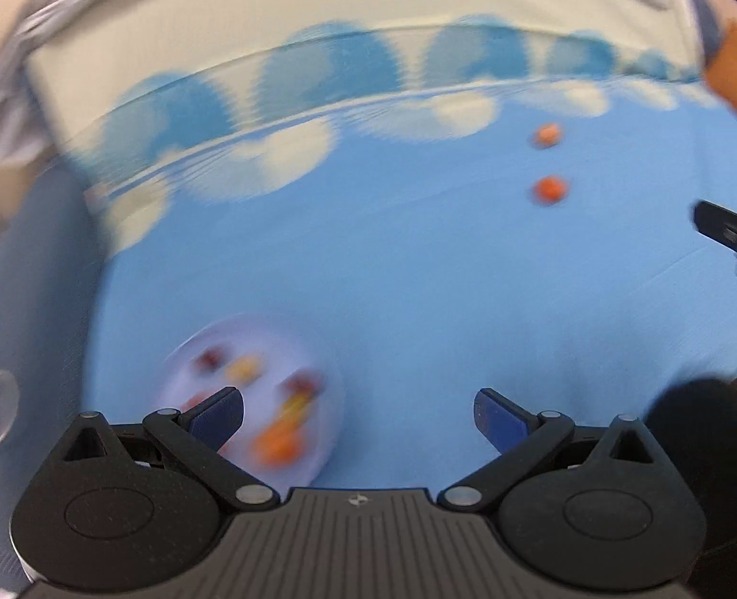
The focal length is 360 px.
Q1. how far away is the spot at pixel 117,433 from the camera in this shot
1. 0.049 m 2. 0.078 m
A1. 2. 0.078 m

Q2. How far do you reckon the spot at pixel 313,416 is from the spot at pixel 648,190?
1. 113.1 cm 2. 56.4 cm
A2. 2. 56.4 cm

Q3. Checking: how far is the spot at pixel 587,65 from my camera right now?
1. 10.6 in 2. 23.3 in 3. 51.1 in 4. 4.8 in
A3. 2. 23.3 in

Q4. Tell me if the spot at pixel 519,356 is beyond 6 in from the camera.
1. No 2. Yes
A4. 2. Yes

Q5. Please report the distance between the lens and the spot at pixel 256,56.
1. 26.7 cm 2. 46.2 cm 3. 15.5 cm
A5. 2. 46.2 cm

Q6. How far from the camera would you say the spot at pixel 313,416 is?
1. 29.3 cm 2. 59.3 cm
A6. 1. 29.3 cm

